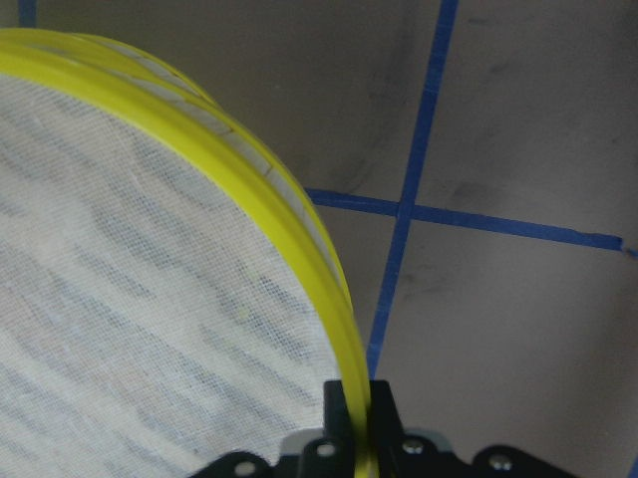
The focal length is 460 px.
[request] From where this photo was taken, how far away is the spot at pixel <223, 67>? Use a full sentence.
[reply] From where the picture was taken, the spot at pixel <223, 67> is about 11.0 inches away.
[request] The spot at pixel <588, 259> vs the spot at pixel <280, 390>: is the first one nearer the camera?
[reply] no
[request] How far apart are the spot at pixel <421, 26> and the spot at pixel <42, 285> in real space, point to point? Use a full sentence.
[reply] The straight-line distance between the spot at pixel <421, 26> and the spot at pixel <42, 285> is 9.5 inches.
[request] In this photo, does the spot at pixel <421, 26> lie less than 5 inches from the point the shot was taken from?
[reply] no
